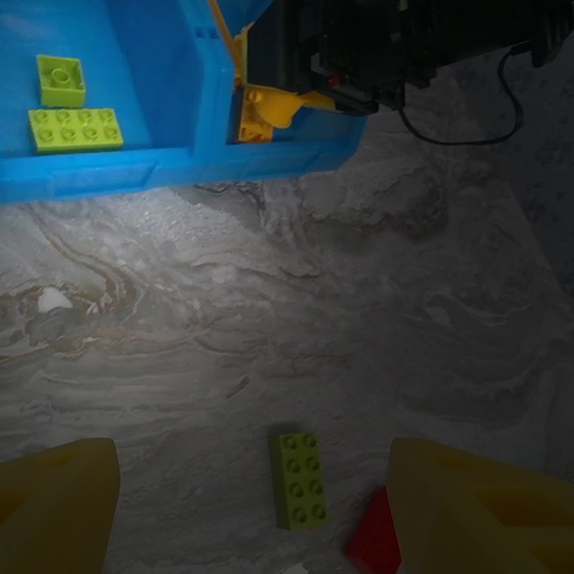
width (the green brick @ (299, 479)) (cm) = 4
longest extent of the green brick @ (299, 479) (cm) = 6
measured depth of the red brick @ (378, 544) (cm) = 34
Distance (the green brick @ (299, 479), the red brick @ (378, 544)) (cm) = 8
